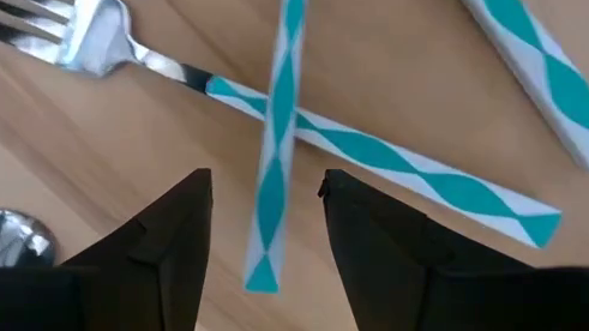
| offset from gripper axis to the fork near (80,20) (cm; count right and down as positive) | (-5.7, -4.4) |
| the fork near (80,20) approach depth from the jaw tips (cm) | 2.3 |
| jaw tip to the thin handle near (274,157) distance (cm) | 0.9 |
